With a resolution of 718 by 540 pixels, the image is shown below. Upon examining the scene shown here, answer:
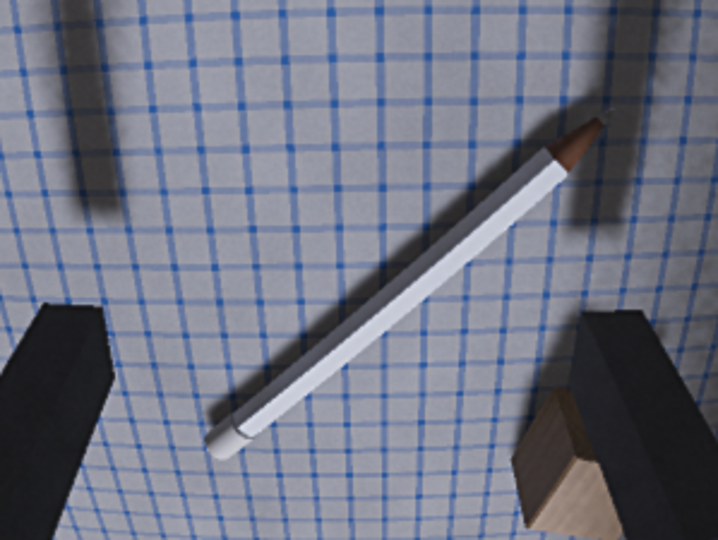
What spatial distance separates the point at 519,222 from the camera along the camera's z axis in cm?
15.5

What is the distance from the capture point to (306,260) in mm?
159

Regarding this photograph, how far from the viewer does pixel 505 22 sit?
134mm

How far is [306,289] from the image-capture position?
16.3 cm

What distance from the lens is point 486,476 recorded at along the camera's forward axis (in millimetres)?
192
